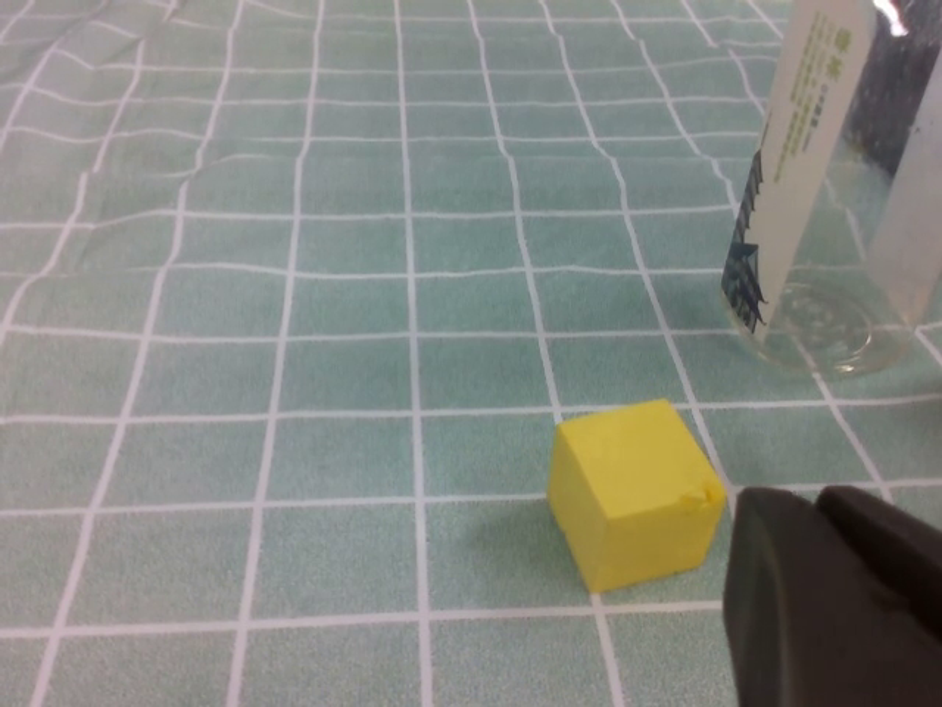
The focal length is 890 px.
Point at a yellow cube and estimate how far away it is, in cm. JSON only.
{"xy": [633, 494], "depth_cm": 22.7}
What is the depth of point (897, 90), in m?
0.257
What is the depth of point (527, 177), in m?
0.413
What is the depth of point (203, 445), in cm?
28.4
